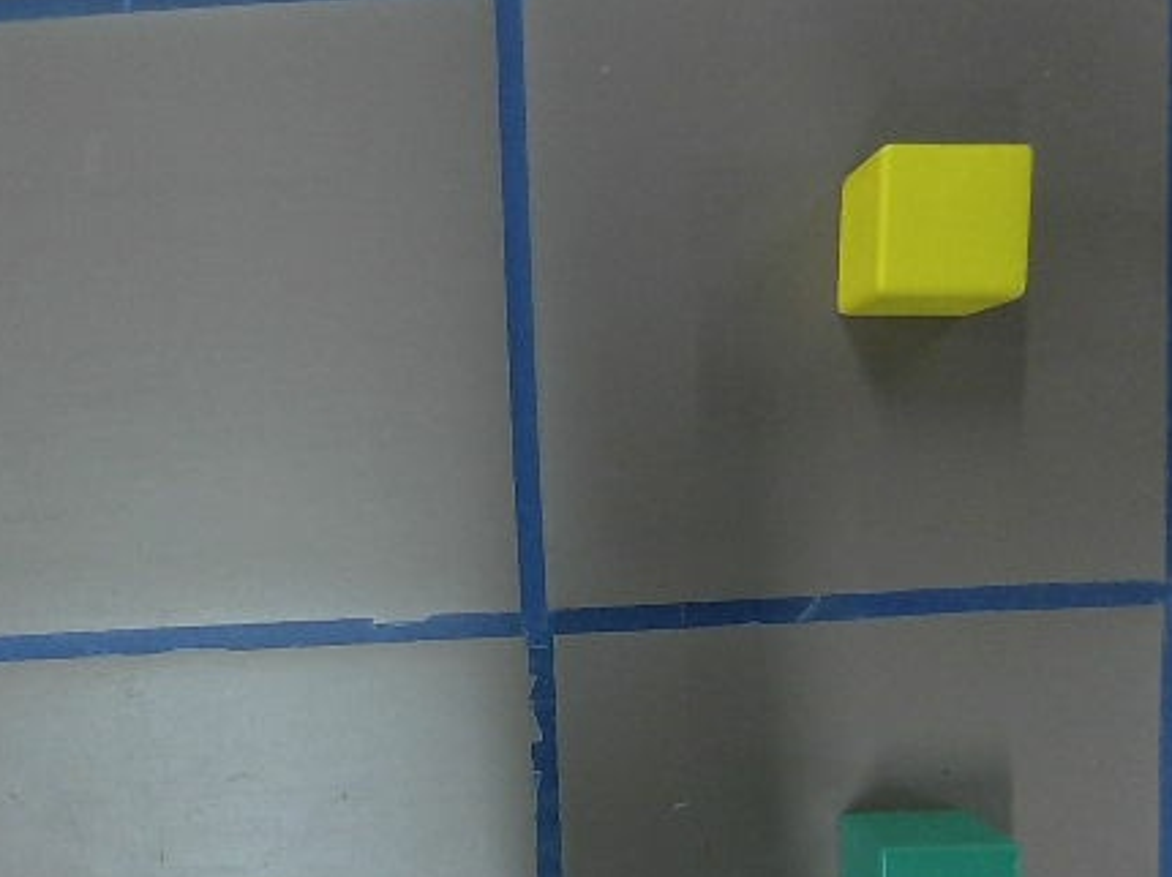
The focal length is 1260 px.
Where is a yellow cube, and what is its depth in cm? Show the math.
Location: (936, 213)
Edges: (840, 230), (1028, 230)
Apparent size = 1028 - 840 = 188 px
Physical size ≈ 6.2 cm
Depth = focal length * physical size / apparent size = 1260 * 6.2 / 188 = 41.6 cm
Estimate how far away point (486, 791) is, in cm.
49.0
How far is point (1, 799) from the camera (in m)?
0.495
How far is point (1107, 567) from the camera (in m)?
0.476
